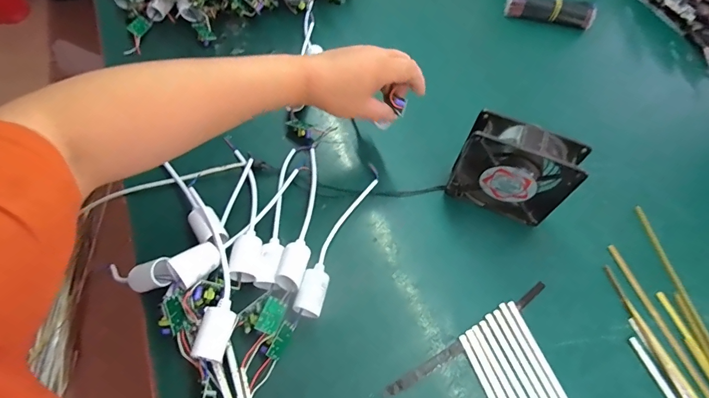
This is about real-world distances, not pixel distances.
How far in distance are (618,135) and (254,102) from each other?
640 mm

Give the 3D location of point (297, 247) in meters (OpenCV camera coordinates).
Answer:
(-0.062, 0.052, 0.427)

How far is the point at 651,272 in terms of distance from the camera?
469 millimetres

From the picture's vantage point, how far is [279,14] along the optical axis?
0.674 meters

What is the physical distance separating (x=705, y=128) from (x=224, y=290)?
77.2 cm

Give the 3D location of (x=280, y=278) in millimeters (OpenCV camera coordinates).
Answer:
(-75, 81, 403)

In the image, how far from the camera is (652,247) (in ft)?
1.615

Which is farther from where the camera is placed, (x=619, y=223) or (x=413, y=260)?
(x=619, y=223)

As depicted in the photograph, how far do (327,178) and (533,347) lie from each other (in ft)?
0.975

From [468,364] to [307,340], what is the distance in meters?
0.164

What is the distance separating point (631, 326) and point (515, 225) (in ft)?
0.520

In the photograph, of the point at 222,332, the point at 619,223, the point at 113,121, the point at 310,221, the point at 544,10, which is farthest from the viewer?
the point at 544,10

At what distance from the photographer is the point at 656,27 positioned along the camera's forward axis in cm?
74.4

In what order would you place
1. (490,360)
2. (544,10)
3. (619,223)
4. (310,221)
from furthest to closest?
1. (544,10)
2. (619,223)
3. (310,221)
4. (490,360)

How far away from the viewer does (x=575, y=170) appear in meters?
0.398

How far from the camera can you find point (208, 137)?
0.383 metres

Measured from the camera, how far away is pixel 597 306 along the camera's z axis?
0.440 m

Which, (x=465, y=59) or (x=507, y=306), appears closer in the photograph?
(x=507, y=306)

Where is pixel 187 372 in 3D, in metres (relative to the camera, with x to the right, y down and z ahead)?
(-0.159, 0.165, 0.378)

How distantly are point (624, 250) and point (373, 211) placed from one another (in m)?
0.310

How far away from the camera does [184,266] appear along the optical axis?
38.5 cm

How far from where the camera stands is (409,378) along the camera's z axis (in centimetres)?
38.8

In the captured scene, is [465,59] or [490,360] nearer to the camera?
[490,360]
